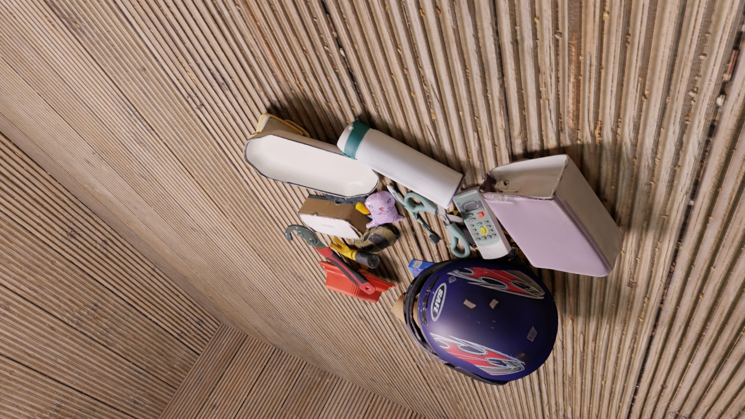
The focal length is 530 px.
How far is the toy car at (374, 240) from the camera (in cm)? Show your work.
Edges: (357, 249), (396, 228)
Physical size across the line of sight ≈ 10.5 cm
Size in the image = √((396 − 357)² + (249 − 228)²) = 44 px
Distance from the camera = focal length × physical size / size in the image = 530 × 10.5 / 44 = 126.5 cm
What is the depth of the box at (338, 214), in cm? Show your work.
Edges: (298, 212), (366, 228)
Physical size across the line of sight ≈ 16.4 cm
Size in the image = √((366 − 298)² + (228 − 212)²) = 70 px
Distance from the camera = focal length × physical size / size in the image = 530 × 16.4 / 70 = 124.2 cm
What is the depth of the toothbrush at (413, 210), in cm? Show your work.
Edges: (389, 185), (437, 243)
Physical size across the line of sight ≈ 15.7 cm
Size in the image = √((437 − 389)² + (243 − 185)²) = 75 px
Distance from the camera = focal length × physical size / size in the image = 530 × 15.7 / 75 = 110.9 cm
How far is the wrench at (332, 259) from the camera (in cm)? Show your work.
Edges: (286, 228), (374, 290)
Physical size across the line of sight ≈ 26.8 cm
Size in the image = √((374 − 286)² + (290 − 228)²) = 108 px
Distance from the camera = focal length × physical size / size in the image = 530 × 26.8 / 108 = 131.5 cm
